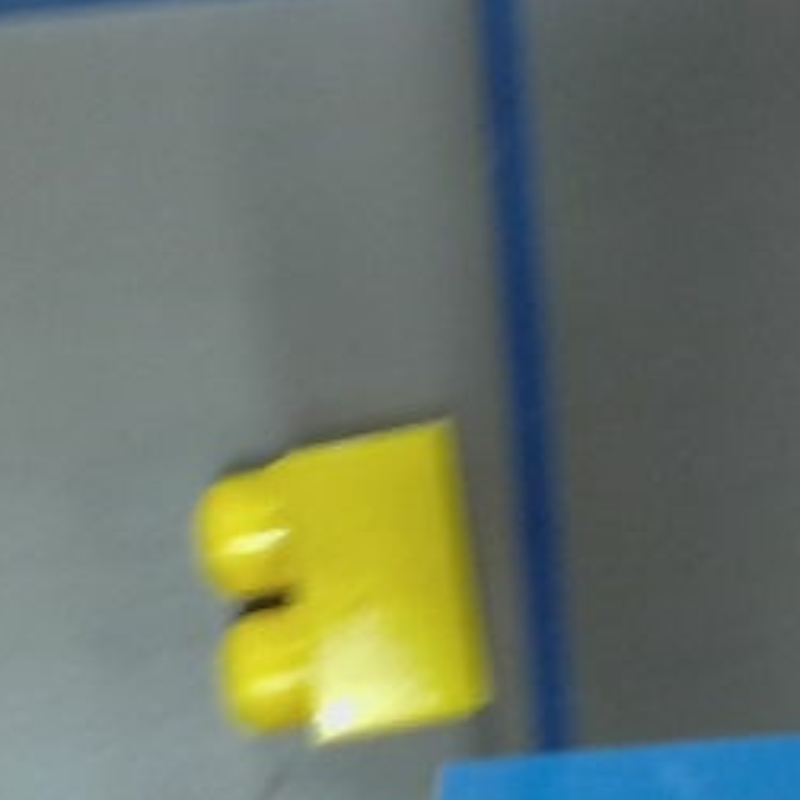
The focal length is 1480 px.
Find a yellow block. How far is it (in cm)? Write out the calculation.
Pixel: (339, 537)
Edges: (318, 444), (366, 734)
Size in the image = sqrt((366 - 318)^2 + (734 - 444)^2) = 294 px
Real size: about 6.5 cm
Distance = focal length * real size / size in the image = 1480 * 6.5 / 294 = 32.7 cm
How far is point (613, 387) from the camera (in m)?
0.343
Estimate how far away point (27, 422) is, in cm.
34.0
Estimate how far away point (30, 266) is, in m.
0.337
